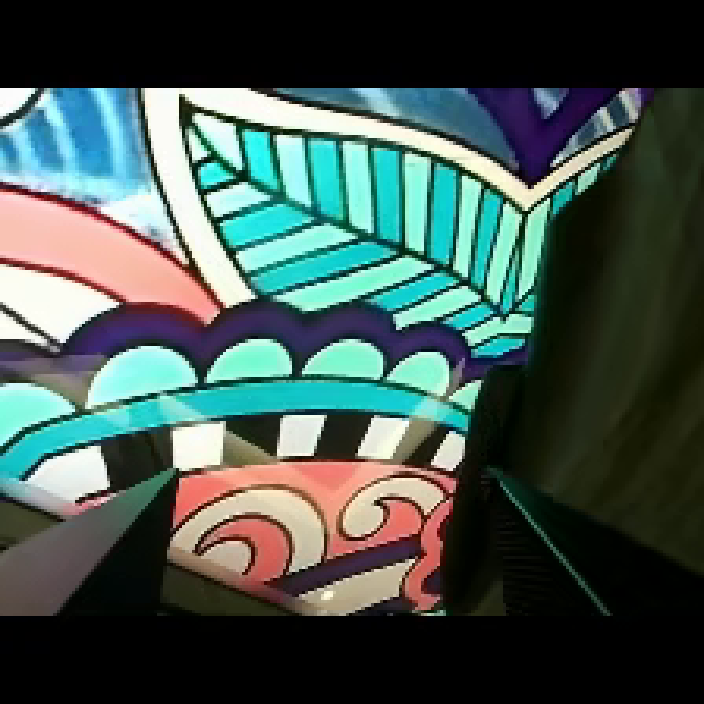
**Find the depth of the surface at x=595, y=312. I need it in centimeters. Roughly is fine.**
Close to 23 cm.

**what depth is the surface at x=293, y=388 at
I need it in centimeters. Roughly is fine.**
Around 21 cm.

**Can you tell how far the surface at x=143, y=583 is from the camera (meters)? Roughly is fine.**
The depth is 0.13 m.

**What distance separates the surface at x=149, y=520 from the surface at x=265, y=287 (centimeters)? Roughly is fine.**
Somewhere around 8 cm.

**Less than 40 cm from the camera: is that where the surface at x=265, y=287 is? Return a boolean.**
True

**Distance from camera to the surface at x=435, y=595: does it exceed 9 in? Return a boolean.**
True

